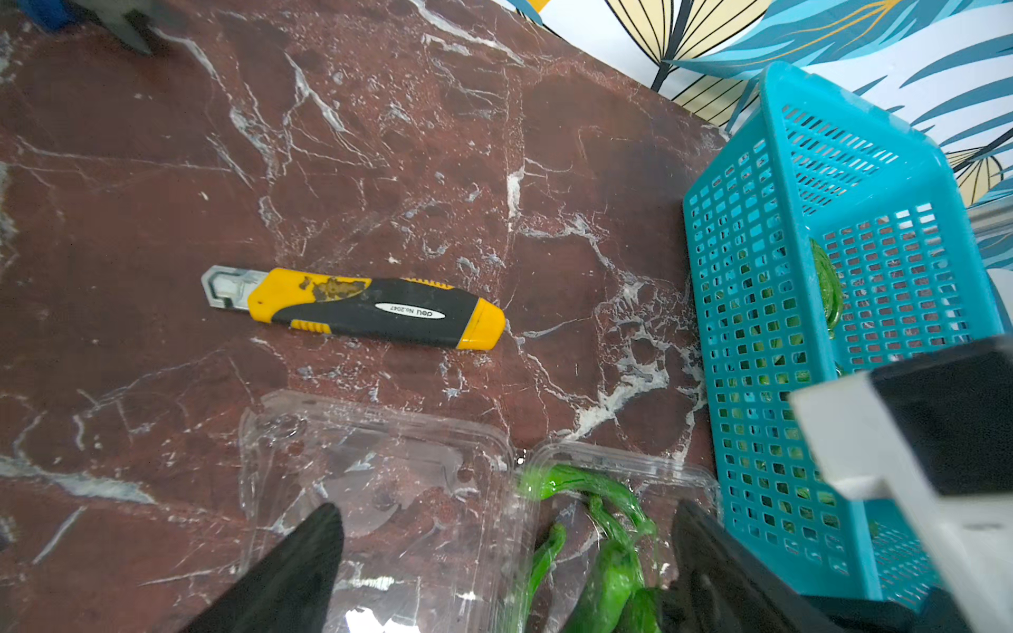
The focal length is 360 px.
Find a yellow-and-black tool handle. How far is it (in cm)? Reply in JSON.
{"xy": [417, 310], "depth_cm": 20.0}
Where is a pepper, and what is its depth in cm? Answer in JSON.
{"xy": [564, 478], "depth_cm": 23.5}
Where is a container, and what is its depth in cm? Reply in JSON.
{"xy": [417, 476], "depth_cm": 20.3}
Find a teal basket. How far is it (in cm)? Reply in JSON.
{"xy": [828, 172], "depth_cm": 33.5}
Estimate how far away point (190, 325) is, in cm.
17.8
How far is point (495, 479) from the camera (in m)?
0.219
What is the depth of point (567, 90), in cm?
31.2
